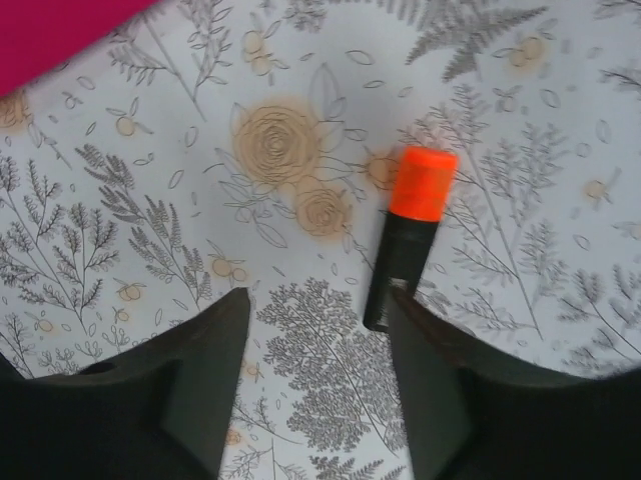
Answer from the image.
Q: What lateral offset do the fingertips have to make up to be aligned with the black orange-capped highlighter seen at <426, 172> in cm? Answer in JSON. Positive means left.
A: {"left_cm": -5.0}
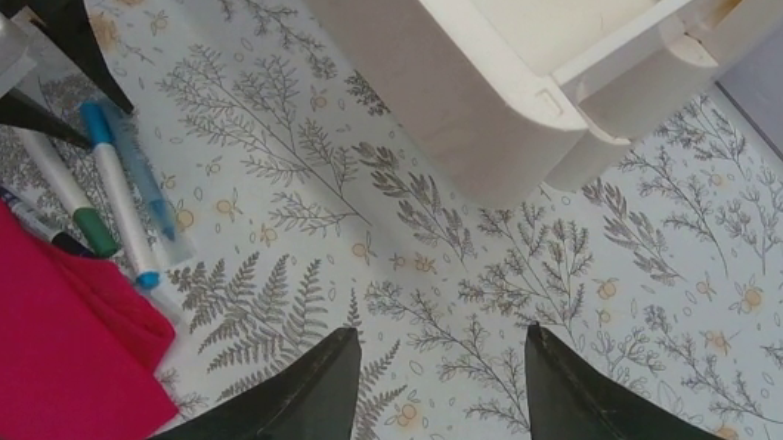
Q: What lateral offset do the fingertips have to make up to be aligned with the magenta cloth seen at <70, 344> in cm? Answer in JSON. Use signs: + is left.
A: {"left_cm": 20.2}
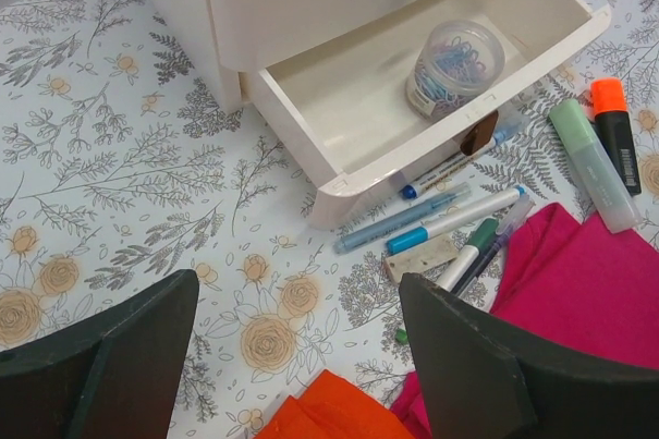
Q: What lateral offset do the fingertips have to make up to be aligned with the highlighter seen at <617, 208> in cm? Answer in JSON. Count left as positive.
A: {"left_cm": -24.5}
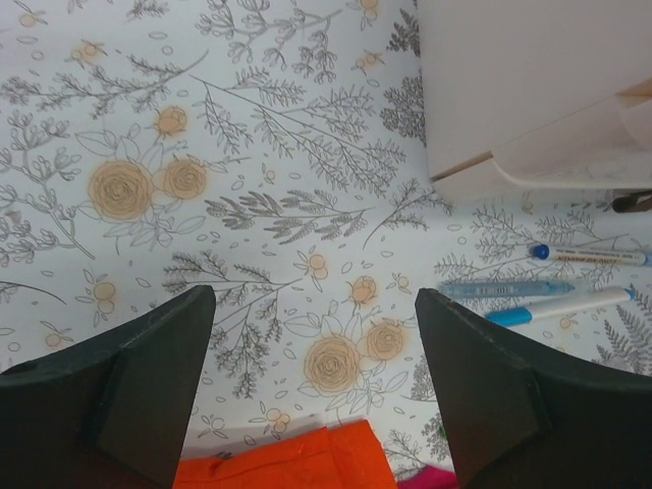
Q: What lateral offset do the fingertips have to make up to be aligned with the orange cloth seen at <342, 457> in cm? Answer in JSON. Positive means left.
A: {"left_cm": -1.8}
